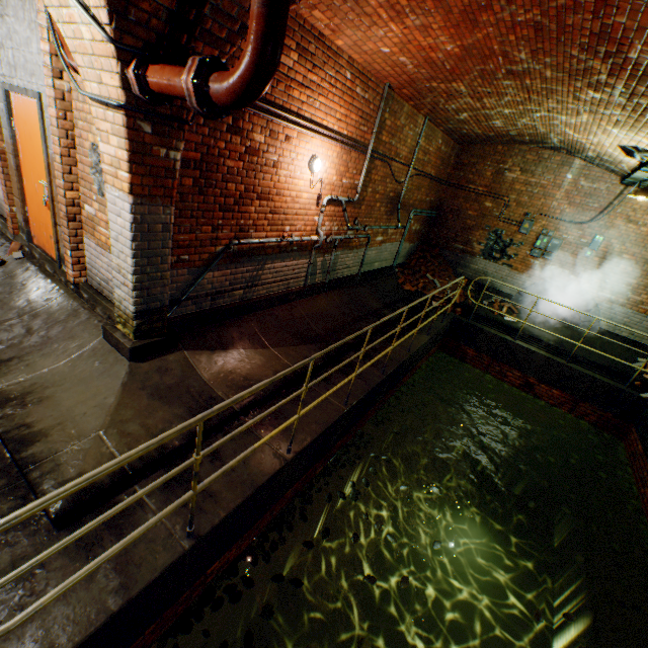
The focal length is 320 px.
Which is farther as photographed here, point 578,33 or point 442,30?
point 442,30

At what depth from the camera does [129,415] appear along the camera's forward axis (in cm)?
340

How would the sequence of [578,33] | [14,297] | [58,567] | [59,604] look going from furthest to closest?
[14,297] > [578,33] > [58,567] > [59,604]

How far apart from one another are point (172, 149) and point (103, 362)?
251cm

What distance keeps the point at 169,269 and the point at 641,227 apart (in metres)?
11.2

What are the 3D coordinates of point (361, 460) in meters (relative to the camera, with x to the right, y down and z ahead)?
(0.91, 3.28, 7.80)

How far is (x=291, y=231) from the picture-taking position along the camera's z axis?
18.1 ft

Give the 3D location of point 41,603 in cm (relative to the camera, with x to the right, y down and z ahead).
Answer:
(-150, 148, 172)

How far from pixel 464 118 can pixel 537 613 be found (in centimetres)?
905

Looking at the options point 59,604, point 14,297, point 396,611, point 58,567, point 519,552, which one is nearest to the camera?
point 59,604

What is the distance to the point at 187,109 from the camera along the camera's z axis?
3070 mm

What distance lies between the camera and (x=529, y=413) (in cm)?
891

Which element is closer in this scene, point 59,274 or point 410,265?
point 59,274

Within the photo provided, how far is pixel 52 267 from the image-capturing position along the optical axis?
5016 mm

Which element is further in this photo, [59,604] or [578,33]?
[578,33]

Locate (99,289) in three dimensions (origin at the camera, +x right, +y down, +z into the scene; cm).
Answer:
(-308, -48, 445)

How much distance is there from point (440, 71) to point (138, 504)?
23.0ft

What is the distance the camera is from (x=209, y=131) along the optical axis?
3.64m

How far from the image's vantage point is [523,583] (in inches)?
301

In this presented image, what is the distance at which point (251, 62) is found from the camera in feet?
6.51

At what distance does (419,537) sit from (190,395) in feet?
25.8

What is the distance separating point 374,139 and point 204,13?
4.37 meters

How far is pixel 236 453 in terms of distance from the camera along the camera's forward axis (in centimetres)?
351
